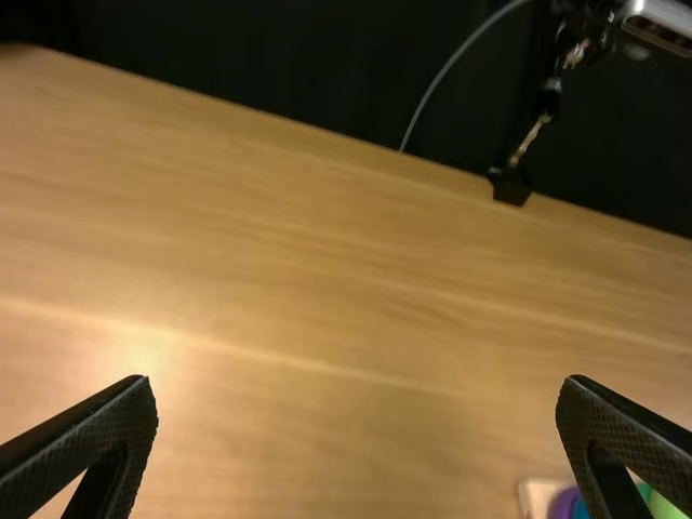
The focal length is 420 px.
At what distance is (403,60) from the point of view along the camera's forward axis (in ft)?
1.761

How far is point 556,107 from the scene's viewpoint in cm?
54.3

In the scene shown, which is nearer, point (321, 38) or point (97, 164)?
point (97, 164)

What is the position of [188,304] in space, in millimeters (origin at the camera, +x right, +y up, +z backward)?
(-137, -40, -360)

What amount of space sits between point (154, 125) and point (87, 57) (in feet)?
0.557

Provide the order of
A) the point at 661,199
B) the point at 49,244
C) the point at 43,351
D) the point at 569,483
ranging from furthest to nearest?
1. the point at 661,199
2. the point at 49,244
3. the point at 569,483
4. the point at 43,351

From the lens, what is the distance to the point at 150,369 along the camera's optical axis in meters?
0.317

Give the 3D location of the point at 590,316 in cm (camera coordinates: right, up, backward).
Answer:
(28.3, -6.9, -49.4)

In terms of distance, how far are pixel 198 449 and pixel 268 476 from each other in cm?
5.2

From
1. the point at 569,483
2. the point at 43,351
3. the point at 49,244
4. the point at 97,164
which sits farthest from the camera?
the point at 97,164

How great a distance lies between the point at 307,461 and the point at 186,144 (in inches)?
14.53

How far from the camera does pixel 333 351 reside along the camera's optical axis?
37.0 cm

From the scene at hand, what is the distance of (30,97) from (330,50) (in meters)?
0.346

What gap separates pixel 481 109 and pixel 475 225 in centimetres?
16.4

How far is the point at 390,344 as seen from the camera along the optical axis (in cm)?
39.2

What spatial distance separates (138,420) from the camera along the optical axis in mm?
75

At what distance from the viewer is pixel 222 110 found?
1.799 ft

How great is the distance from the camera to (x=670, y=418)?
0.428 m

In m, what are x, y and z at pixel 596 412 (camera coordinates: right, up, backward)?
(0.042, -0.026, -0.071)

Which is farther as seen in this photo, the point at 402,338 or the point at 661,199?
the point at 661,199

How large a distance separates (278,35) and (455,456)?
50.4 cm

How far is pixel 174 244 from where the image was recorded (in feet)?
1.293

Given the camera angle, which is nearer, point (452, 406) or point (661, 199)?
point (452, 406)
